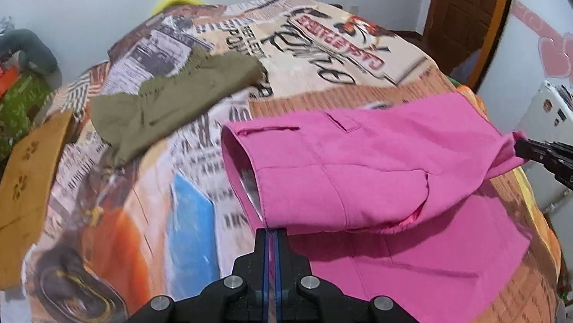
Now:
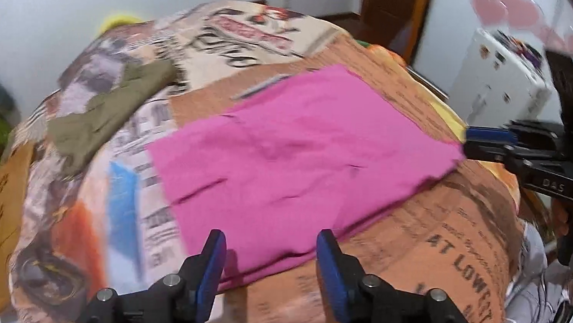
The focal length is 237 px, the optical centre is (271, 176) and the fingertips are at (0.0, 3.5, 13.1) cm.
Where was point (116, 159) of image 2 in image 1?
[181, 171]
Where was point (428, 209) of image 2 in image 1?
[514, 296]
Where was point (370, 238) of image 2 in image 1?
out of view
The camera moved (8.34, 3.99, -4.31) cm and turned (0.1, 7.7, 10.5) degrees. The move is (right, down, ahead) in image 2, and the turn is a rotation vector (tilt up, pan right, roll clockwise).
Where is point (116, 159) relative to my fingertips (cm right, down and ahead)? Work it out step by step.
Match in image 1: (181, 171)
Lens distortion: too large to triangulate
Depth by eye ≈ 27.4 cm
Right of the camera ≈ -21.3 cm
Down from the camera ≈ -2.3 cm
Offset = (right, down, depth) − fingertips = (-21.3, -2.3, 27.4) − (0.0, 3.5, 13.1) = (-21.3, -5.8, 14.3) cm
Between the fingers? no
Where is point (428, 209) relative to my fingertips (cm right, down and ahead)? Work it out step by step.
Match in image 1: (514, 296)
Lens distortion: too large to triangulate
Depth by eye ≈ 17.3 cm
Right of the camera ≈ 13.8 cm
Down from the camera ≈ 2.9 cm
Offset = (right, down, depth) − fingertips = (13.8, 2.9, 17.3) − (0.0, 3.5, 13.1) = (13.8, -0.6, 4.2) cm
Between the fingers? no
